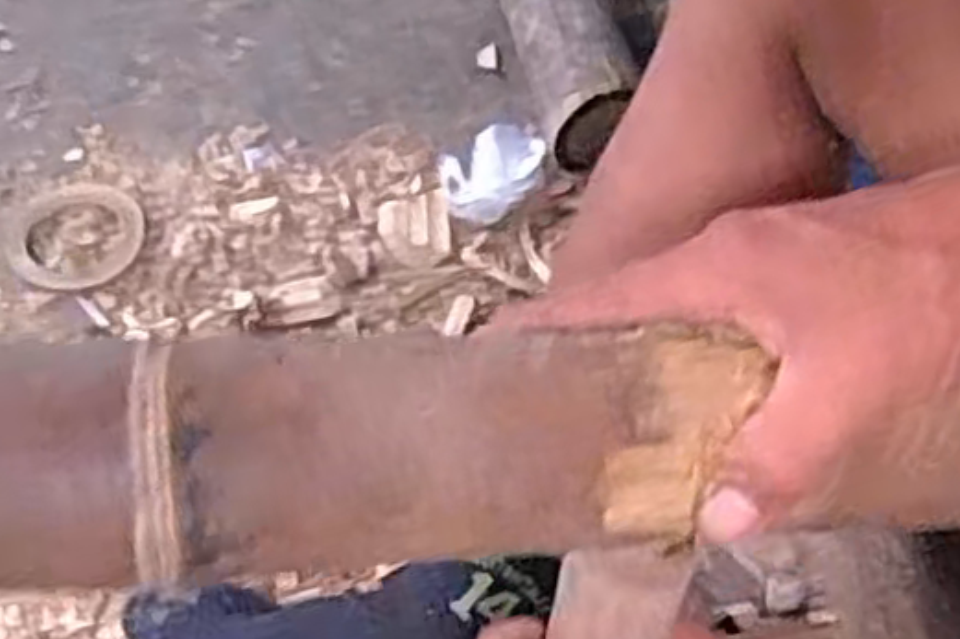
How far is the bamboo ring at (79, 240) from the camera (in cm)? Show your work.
Opposite edges: (8, 240), (148, 240)
True span ~ 10.0 cm
Span in the image = 148 - 8 = 140 px
Focal length ~ 1220 px
Depth = focal length * true span / span in the image = 1220 * 10.0 / 140 = 87.1 cm
